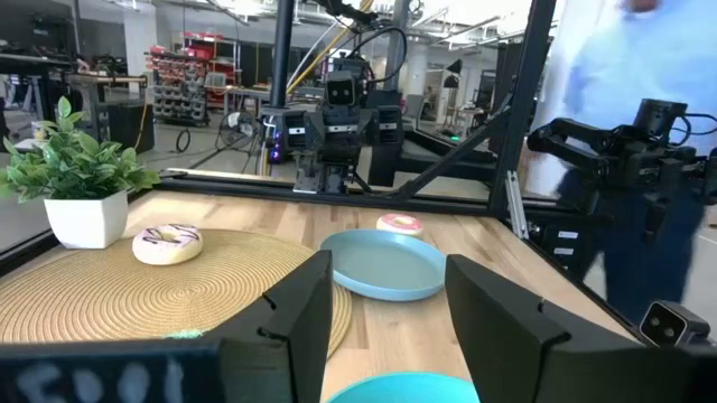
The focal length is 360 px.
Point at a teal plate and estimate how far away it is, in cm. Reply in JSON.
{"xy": [424, 381], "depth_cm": 27.2}
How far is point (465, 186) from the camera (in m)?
0.812
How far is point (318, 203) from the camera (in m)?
0.715
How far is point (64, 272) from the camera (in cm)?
40.4
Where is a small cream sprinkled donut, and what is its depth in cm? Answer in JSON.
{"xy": [404, 224], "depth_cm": 61.5}
